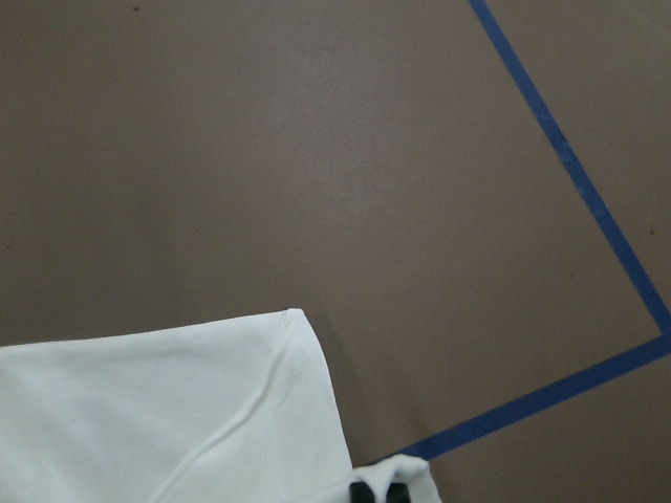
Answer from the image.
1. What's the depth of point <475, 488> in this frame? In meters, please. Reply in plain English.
In camera coordinates, point <475, 488> has a depth of 0.24 m.
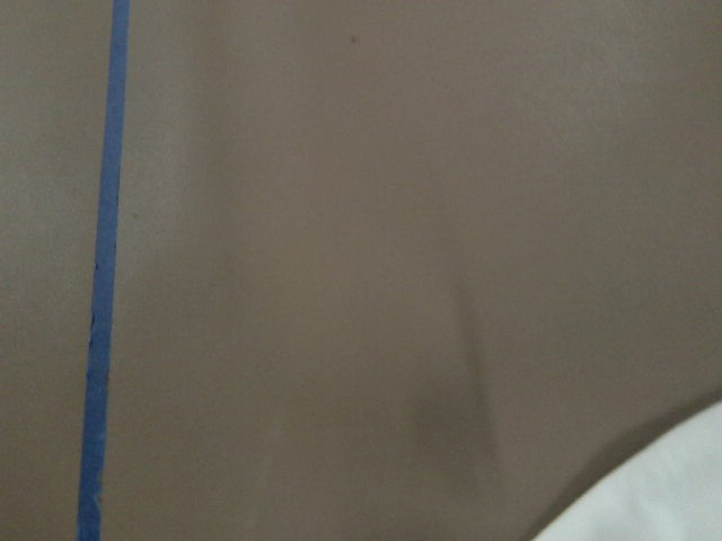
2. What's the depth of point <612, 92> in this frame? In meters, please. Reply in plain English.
In camera coordinates, point <612, 92> has a depth of 0.22 m.
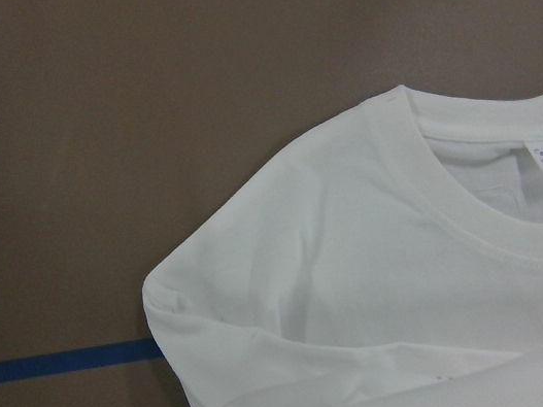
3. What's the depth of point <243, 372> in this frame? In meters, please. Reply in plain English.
In camera coordinates, point <243, 372> has a depth of 0.23 m.
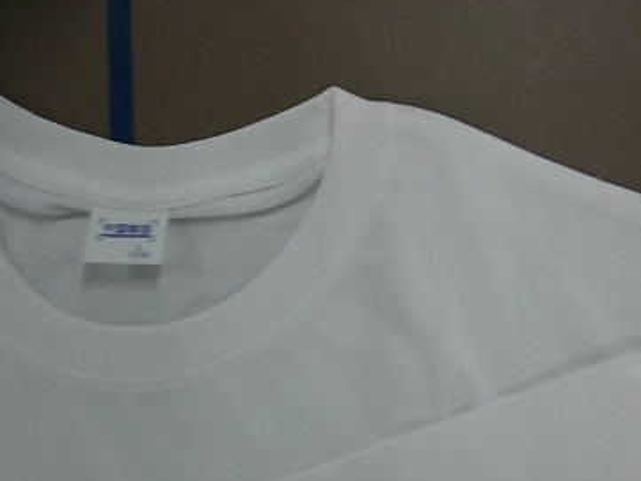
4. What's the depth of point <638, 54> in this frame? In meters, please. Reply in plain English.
In camera coordinates, point <638, 54> has a depth of 0.34 m.
